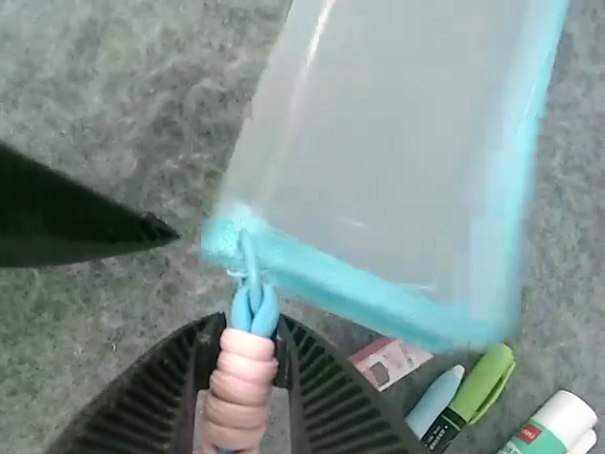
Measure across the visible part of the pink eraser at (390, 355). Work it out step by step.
Actual size ≈ 2.0 cm
Edge pixels: (378, 338), (404, 376)
Size in pixels = sqrt((404 - 378)^2 + (376 - 338)^2) = 46 px
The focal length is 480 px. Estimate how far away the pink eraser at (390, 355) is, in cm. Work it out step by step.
Distance from the camera = focal length * actual size / size in pixels = 480 * 2.0 / 46 = 20.9 cm
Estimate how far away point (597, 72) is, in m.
0.249
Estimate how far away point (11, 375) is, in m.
0.203
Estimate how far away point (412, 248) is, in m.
0.235
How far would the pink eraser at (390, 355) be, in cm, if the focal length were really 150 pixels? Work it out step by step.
Distance from the camera = focal length * actual size / size in pixels = 150 * 2.0 / 46 = 6.5 cm
